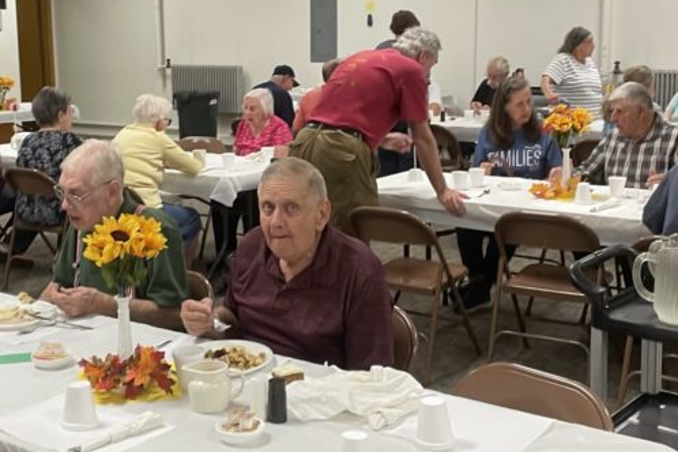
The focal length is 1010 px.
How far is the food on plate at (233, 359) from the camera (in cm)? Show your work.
Edge pixels: (205, 352), (269, 361)
Actual span ≈ 16.3 cm
Apparent span = √((269 - 205)² + (361 - 352)²) = 65 px
Distance from the camera = focal length · actual span / apparent span = 1010 · 16.3 / 65 = 253.3 cm
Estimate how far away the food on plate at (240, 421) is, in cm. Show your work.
Edge pixels: (219, 423), (263, 423)
Actual span ≈ 9.6 cm
Apparent span = 263 - 219 = 44 px
Distance from the camera = focal length · actual span / apparent span = 1010 · 9.6 / 44 = 220.4 cm
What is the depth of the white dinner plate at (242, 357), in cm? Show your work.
Edge pixels: (205, 350), (273, 364)
Actual span ≈ 18.0 cm
Apparent span = √((273 - 205)² + (364 - 350)²) = 69 px
Distance from the camera = focal length · actual span / apparent span = 1010 · 18.0 / 69 = 263.5 cm
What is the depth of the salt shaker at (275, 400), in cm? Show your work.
Edge pixels: (278, 376), (276, 424)
Actual span ≈ 10.7 cm
Apparent span = √((278 - 276)² + (424 - 376)²) = 48 px
Distance from the camera = focal length · actual span / apparent span = 1010 · 10.7 / 48 = 225.1 cm
